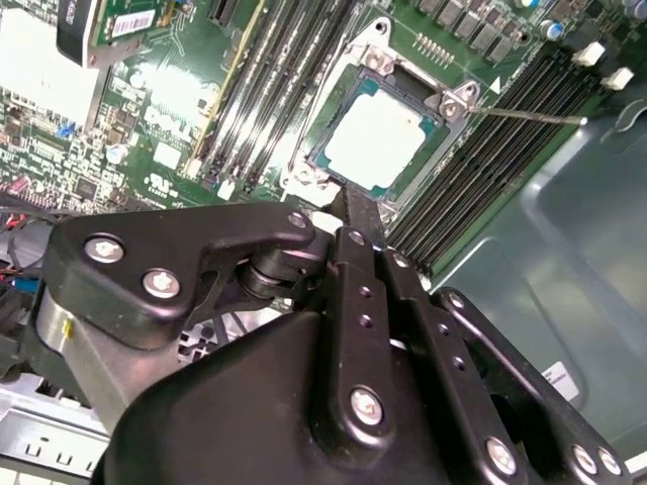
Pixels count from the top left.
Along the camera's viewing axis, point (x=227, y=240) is 0.09m out.
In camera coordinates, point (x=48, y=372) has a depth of 0.08m.
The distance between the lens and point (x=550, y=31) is 0.18m.
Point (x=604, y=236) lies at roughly 0.18m from the camera.
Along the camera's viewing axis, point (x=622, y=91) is 0.20m out.
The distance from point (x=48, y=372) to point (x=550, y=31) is 0.23m.
